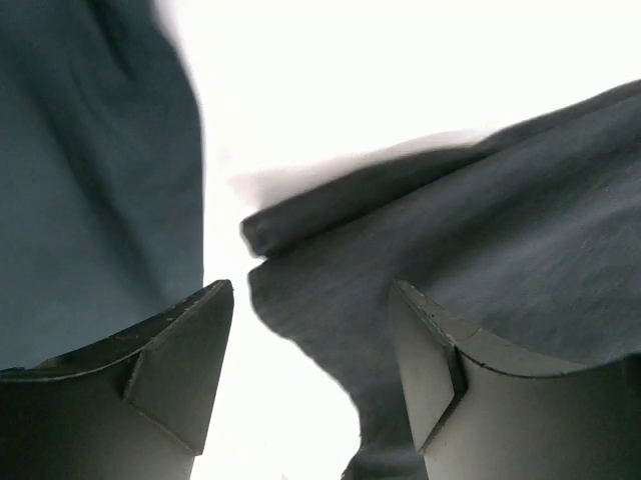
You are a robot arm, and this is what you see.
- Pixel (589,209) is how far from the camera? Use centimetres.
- 14.6 centimetres.
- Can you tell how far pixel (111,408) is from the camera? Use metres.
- 0.067 metres.
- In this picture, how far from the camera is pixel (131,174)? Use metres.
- 0.224 metres.
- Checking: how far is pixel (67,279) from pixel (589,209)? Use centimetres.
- 24.5 centimetres.
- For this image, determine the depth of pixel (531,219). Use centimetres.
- 15.8 centimetres.
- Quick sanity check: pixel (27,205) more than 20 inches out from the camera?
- Nope.
